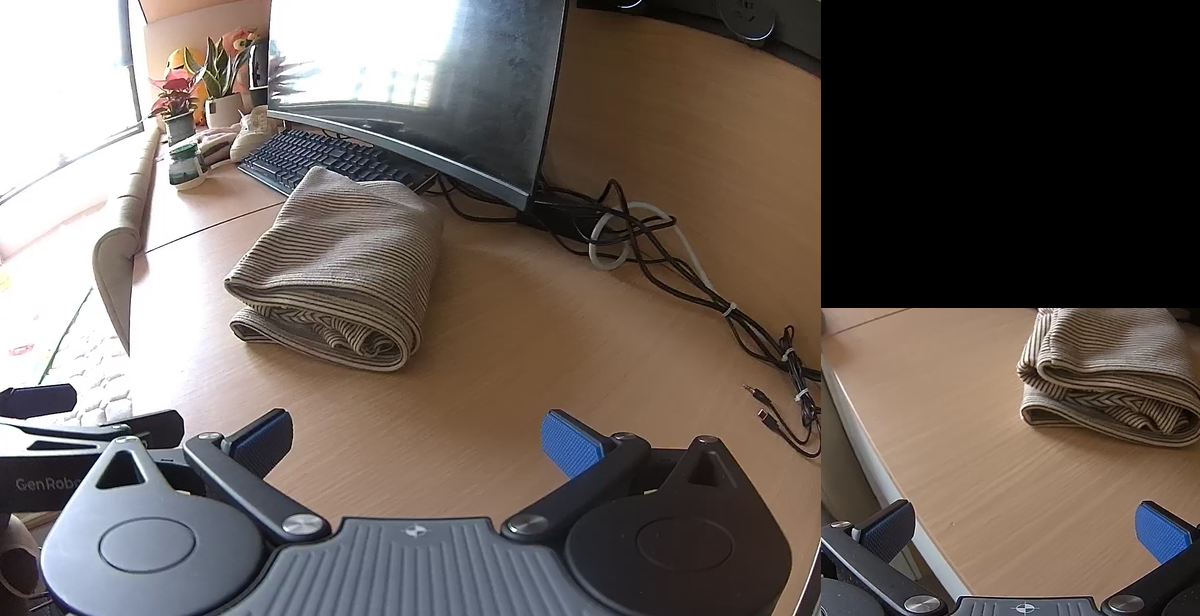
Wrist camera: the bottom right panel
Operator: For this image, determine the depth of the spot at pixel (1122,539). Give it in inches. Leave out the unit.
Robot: 8.2
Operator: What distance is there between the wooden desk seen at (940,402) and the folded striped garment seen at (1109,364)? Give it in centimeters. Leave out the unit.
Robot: 14.4
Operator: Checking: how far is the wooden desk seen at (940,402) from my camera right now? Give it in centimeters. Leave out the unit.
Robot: 28.9
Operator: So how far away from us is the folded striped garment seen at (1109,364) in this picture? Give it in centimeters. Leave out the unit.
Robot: 23.1
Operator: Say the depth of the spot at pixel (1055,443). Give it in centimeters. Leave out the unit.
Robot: 26.1
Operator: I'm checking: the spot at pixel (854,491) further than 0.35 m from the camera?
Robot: Yes
